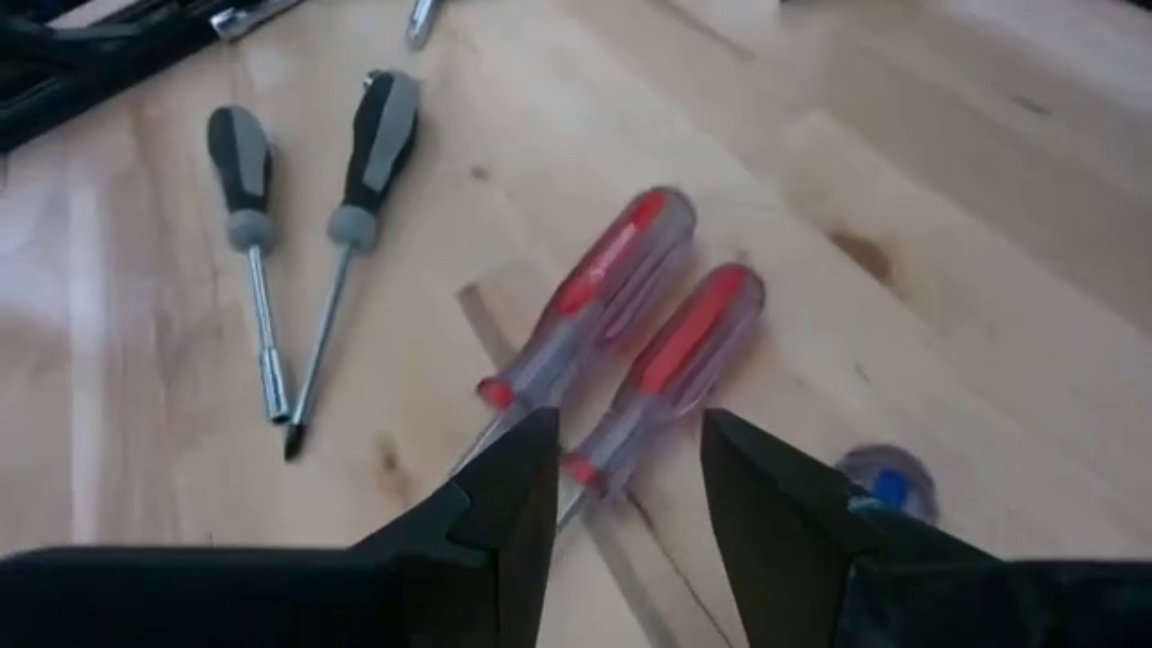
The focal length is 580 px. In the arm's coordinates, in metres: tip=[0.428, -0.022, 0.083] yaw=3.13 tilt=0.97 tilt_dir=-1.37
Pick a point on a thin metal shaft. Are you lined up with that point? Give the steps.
Thin metal shaft: at (278, 411)
Where the gripper would land if it went straight down: (694, 531)
Error right in the image ~ -0.155 m
Error up in the image ~ 0.052 m
Image right, in the arm's axes = (cos(yaw), sin(yaw)) = (cos(3.13), sin(3.13)) = (-1.000, 0.012)
Image up, in the arm's axes = (-sin(yaw), cos(yaw)) = (-0.012, -1.000)
Move = error right * image right + error up * image up = -0.155 * (-1.000, 0.012) + 0.052 * (-0.012, -1.000) = (0.154, -0.054) m
Goal = tip + move = (0.428, -0.022) + (0.154, -0.054) = (0.582, -0.076) m
Distance to move = sqrt(0.154**2 + (-0.054)**2) = 0.163 m
Lined up (within 0.02 m)? 0.163 >= 0.02, so no
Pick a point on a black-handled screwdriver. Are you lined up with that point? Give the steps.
Black-handled screwdriver: at (386, 119)
Where the gripper would land if it went straight down: (694, 531)
Error right in the image ~ -0.121 m
Error up in the image ~ 0.191 m
Image right, in the arm's axes = (cos(yaw), sin(yaw)) = (cos(3.13), sin(3.13)) = (-1.000, 0.012)
Image up, in the arm's axes = (-sin(yaw), cos(yaw)) = (-0.012, -1.000)
Move = error right * image right + error up * image up = -0.121 * (-1.000, 0.012) + 0.191 * (-0.012, -1.000) = (0.119, -0.192) m
Goal = tip + move = (0.428, -0.022) + (0.119, -0.192) = (0.547, -0.214) m
Distance to move = sqrt(0.119**2 + (-0.192)**2) = 0.226 m
Lined up (within 0.02 m)? 0.226 >= 0.02, so no
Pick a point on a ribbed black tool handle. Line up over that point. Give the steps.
Ribbed black tool handle: at (238, 141)
Where the gripper would land if it went straight down: (694, 531)
Error right in the image ~ -0.208 m
Error up in the image ~ 0.201 m
Image right, in the arm's axes = (cos(yaw), sin(yaw)) = (cos(3.13), sin(3.13)) = (-1.000, 0.012)
Image up, in the arm's axes = (-sin(yaw), cos(yaw)) = (-0.012, -1.000)
Move = error right * image right + error up * image up = -0.208 * (-1.000, 0.012) + 0.201 * (-0.012, -1.000) = (0.206, -0.203) m
Goal = tip + move = (0.428, -0.022) + (0.206, -0.203) = (0.634, -0.225) m
Distance to move = sqrt(0.206**2 + (-0.203)**2) = 0.289 m
Already lined up (within 0.02 m)? 0.289 >= 0.02, so no
